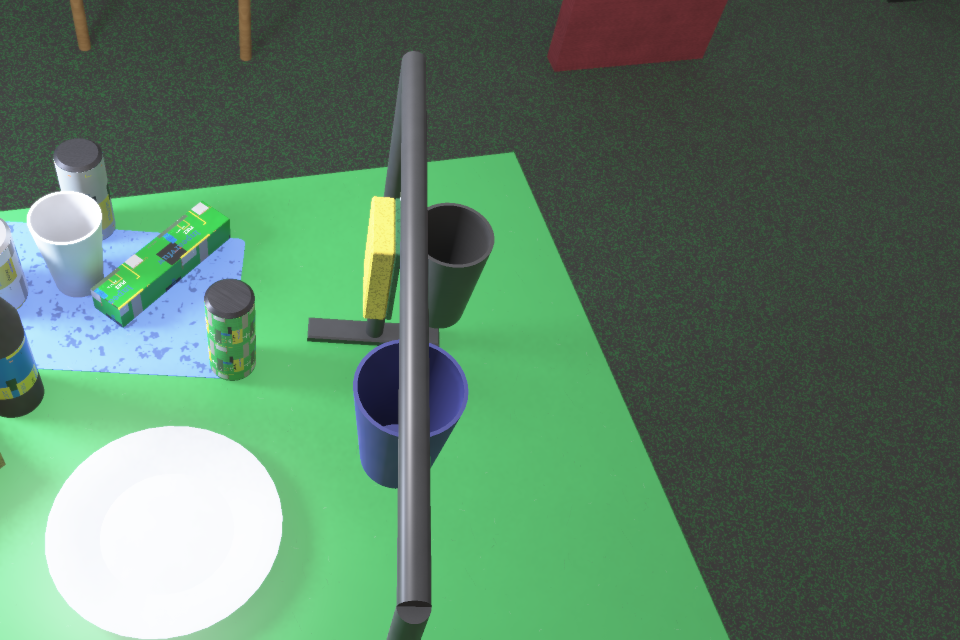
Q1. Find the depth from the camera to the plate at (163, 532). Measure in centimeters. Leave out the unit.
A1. 106.1

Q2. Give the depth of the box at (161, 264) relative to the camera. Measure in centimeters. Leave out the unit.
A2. 121.0

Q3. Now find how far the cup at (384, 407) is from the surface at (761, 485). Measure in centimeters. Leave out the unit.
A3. 146.1

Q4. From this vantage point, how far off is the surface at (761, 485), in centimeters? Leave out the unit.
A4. 207.3

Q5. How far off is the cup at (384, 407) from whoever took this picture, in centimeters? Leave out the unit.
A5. 79.1

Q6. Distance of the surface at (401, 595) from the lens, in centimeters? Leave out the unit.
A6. 61.3

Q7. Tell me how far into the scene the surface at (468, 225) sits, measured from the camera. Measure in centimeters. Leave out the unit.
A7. 84.6

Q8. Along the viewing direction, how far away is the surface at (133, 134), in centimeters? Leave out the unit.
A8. 233.2

